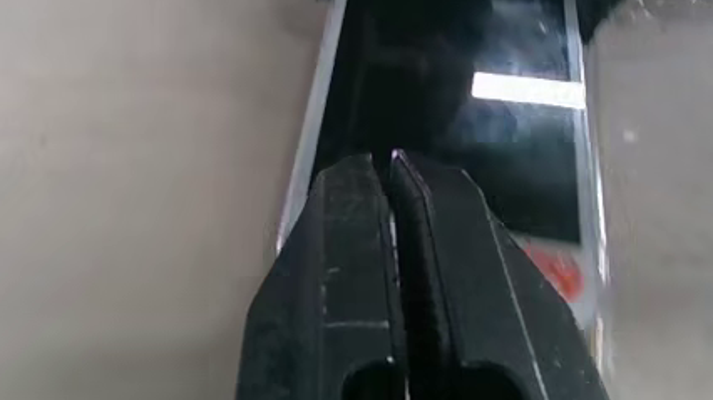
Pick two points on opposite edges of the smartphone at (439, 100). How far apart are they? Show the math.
Real span ≈ 5.6 cm
Opposite edges: (315, 72), (592, 136)
Span in the image = √((592 − 315)² + (136 − 72)²) = 284 px
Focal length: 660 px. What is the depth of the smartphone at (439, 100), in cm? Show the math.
Depth = focal length × real span ÷ span in the image = 660 × 5.6 ÷ 284 = 13.0 cm
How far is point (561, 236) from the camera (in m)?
0.115
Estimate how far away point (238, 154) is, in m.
0.140
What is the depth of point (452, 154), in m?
0.125
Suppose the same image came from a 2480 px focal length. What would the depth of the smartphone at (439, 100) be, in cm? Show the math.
Depth = focal length × real span ÷ span in the image = 2480 × 5.6 ÷ 284 = 48.9 cm
